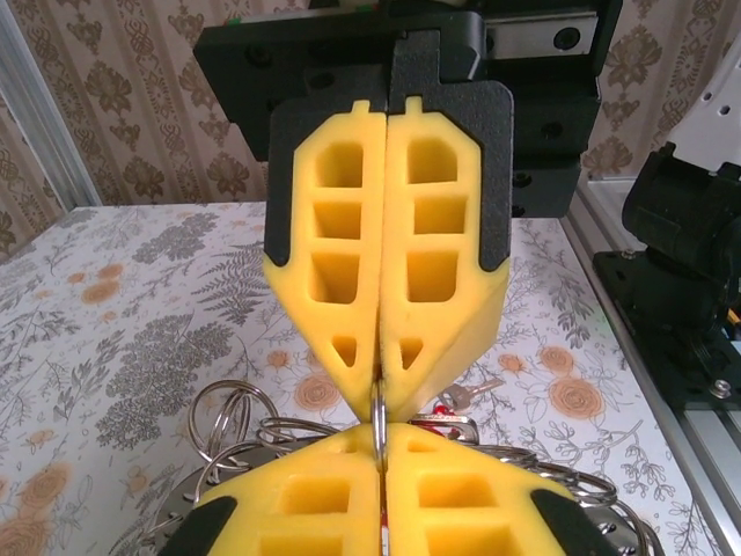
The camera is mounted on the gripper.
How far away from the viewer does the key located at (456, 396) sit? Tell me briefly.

Maybe 0.353 m.

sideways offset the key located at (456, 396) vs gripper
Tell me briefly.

Should be 0.062 m right.

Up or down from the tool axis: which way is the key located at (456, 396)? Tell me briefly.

Move down.

